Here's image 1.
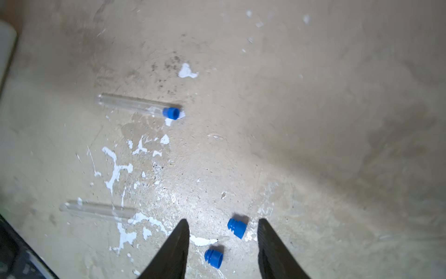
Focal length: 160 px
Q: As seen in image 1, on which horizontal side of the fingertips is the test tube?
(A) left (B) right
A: A
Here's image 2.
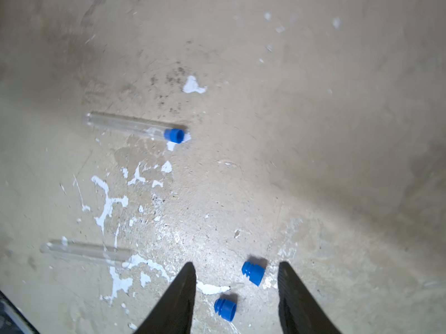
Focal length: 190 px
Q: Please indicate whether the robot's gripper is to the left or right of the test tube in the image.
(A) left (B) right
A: B
